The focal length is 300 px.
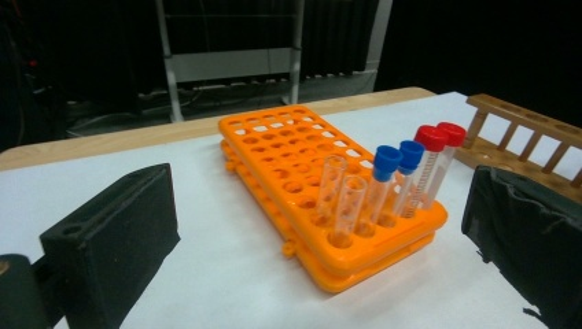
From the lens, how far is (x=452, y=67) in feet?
4.01

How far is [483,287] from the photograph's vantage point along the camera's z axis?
246 mm

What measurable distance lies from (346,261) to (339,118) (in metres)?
0.33

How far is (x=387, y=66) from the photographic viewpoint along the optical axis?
1.56 metres

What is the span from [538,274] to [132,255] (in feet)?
0.30

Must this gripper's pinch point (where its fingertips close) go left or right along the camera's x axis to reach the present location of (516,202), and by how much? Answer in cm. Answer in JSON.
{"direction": "right", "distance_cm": 4.4}

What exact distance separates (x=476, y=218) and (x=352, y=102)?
0.56 meters

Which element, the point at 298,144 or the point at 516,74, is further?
the point at 516,74

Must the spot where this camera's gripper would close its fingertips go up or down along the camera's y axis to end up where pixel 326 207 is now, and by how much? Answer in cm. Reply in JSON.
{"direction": "down", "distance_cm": 2.4}

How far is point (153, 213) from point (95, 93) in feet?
6.17

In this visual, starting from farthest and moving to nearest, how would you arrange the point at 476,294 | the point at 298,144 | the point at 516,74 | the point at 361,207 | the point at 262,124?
the point at 516,74
the point at 262,124
the point at 298,144
the point at 476,294
the point at 361,207

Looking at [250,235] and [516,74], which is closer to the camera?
[250,235]

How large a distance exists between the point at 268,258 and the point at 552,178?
1.184 feet

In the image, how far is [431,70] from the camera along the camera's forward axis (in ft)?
4.33

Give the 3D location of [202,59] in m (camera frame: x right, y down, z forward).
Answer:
(-0.485, -0.578, 1.628)

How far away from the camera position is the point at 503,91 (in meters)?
1.05

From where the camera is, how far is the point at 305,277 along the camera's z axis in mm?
243

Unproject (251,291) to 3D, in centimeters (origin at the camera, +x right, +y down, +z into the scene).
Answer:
(-3.0, 9.8, 23.1)

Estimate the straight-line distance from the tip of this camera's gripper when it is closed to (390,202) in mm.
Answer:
129

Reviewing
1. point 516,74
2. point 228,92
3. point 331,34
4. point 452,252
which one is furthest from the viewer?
point 331,34

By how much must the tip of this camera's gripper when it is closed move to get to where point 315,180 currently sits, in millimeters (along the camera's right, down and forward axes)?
(13, 7, 165)

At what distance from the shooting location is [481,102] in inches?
14.46

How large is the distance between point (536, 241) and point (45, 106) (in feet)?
5.91

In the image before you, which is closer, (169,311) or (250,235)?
(169,311)

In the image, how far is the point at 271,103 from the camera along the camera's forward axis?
2.05m

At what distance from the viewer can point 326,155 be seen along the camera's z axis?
1.021ft

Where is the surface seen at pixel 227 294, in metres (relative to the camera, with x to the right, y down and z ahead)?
(-0.049, 0.099, 0.227)
